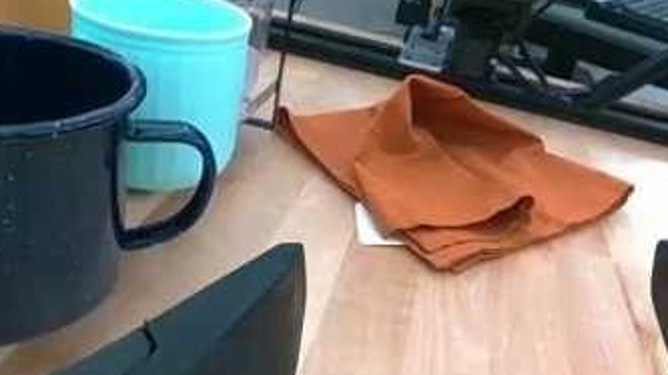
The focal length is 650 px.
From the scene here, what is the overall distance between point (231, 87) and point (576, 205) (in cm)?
31.6

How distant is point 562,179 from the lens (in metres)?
0.554

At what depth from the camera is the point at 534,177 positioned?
556 millimetres

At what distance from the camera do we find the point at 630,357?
36.6 cm

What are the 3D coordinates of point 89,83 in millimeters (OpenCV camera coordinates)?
(-98, -43, 278)

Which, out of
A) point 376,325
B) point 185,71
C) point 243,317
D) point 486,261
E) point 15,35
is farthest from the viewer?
point 486,261

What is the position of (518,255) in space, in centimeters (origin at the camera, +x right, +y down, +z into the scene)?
(13.1, 4.8, 44.9)

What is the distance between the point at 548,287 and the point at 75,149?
1.013 feet

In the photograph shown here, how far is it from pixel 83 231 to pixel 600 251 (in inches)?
14.41

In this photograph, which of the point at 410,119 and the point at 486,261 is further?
the point at 410,119

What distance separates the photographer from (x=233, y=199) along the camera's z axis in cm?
45.8

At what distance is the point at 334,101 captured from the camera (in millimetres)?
659

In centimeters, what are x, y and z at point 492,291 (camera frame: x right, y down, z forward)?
(10.1, 6.6, 40.5)

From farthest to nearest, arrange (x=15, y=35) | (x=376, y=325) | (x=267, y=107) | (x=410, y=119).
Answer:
(x=267, y=107) > (x=410, y=119) > (x=376, y=325) > (x=15, y=35)

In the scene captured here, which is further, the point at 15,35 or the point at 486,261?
the point at 486,261

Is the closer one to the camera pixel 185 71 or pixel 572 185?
pixel 185 71

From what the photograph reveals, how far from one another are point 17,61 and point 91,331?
13.0cm

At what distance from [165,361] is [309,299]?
308 mm

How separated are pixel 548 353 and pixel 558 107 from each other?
0.437 metres

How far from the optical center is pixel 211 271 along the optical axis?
38.4cm

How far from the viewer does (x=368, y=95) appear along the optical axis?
0.689 meters

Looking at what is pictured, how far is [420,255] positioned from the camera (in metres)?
0.423

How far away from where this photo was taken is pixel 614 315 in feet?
1.319
